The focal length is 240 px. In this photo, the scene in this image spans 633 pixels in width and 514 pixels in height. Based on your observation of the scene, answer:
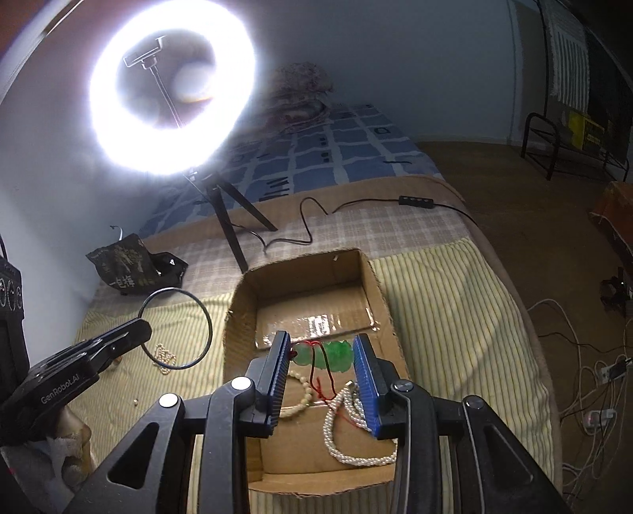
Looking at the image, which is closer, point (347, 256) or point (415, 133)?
point (347, 256)

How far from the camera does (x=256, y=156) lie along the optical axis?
33.00 inches

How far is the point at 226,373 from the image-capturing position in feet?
0.75

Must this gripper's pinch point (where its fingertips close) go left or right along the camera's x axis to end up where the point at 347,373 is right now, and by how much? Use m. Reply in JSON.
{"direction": "right", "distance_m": 0.032}

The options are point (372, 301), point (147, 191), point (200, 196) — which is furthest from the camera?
point (147, 191)

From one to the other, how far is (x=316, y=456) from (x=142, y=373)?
32.0 cm

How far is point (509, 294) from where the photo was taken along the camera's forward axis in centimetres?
26.2

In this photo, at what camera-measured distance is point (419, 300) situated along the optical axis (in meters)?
0.30

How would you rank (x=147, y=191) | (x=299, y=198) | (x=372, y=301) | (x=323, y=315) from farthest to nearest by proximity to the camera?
(x=147, y=191) > (x=299, y=198) > (x=323, y=315) > (x=372, y=301)

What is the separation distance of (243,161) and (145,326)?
84.1cm

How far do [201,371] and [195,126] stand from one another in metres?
0.35

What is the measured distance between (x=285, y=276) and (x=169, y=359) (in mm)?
237

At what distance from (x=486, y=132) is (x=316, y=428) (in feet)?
6.75

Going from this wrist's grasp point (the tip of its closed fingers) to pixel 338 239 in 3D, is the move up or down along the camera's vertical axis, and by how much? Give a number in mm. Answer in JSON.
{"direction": "up", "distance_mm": 98}

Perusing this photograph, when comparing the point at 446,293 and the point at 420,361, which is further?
the point at 446,293

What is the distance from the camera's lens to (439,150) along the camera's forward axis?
1.31 m

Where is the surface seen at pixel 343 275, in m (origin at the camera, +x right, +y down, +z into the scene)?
(0.035, 0.001, 0.332)

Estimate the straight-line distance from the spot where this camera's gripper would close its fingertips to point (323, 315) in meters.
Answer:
0.19

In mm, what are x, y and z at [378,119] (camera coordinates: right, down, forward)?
(272, -706, 921)

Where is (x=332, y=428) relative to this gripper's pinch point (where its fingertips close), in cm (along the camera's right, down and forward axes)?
(1.3, 12.6, 9.2)

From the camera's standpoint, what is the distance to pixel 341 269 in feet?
1.06

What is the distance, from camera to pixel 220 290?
15.55 inches

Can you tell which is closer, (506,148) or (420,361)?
(420,361)

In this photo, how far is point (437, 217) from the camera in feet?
1.31

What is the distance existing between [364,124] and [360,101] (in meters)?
0.58

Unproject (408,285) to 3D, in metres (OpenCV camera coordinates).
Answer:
(0.123, 0.015, 0.319)

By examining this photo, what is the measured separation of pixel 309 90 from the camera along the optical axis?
790 millimetres
